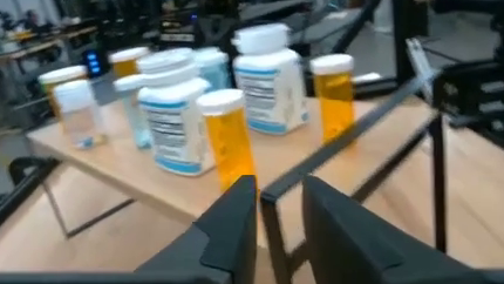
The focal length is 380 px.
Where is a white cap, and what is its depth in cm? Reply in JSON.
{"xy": [335, 63], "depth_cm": 24.7}
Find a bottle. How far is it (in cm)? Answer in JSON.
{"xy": [267, 63], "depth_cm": 29.2}
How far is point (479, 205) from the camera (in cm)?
40.9
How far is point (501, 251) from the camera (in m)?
0.34
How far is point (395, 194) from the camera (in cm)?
45.8
